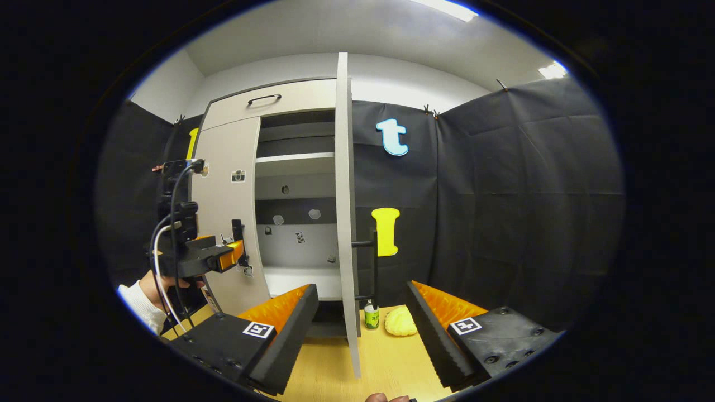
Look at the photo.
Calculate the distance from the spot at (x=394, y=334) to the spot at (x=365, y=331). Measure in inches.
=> 5.0 in
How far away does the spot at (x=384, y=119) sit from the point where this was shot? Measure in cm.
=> 72.6 cm
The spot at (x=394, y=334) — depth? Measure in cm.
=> 44.0 cm
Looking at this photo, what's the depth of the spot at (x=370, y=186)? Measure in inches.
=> 29.6 in
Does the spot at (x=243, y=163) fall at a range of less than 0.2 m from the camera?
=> no
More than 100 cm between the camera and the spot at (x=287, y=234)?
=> no
